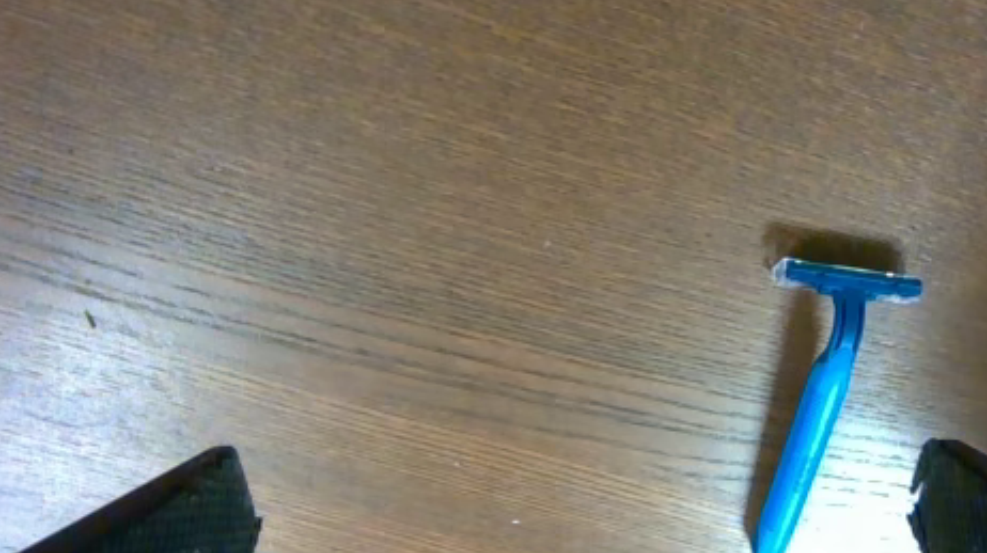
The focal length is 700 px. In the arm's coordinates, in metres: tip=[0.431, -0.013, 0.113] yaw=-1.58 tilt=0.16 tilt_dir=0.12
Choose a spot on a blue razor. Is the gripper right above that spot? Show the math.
Blue razor: pixel (857, 287)
Going straight down, the gripper lands at: (596, 228)
Offset right in the image ≈ 0.077 m
Offset up in the image ≈ -0.014 m
Image right, in the arm's axes = (cos(yaw), sin(yaw)) = (cos(-1.58), sin(-1.58)) = (-0.009, -1.000)
Image up, in the arm's axes = (-sin(yaw), cos(yaw)) = (1.000, -0.009)
Move = offset right * image right + offset up * image up = 0.077 * (-0.009, -1.000) + (-0.014) * (1.000, -0.009) = (-0.015, -0.077) m
New position = tip + move = (0.431, -0.013) + (-0.015, -0.077) = (0.416, -0.090) m
Distance to move = sqrt((-0.015)^2 + (-0.077)^2) = 0.078 m
Lined up (within 0.02 m)? 0.078 >= 0.02, so no
